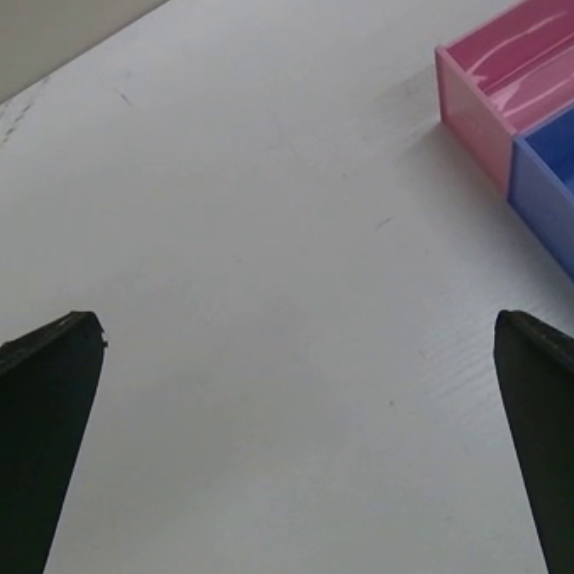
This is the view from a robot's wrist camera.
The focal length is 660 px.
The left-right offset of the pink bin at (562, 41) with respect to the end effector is 0.170 meters right.
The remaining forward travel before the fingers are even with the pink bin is 0.304 meters.
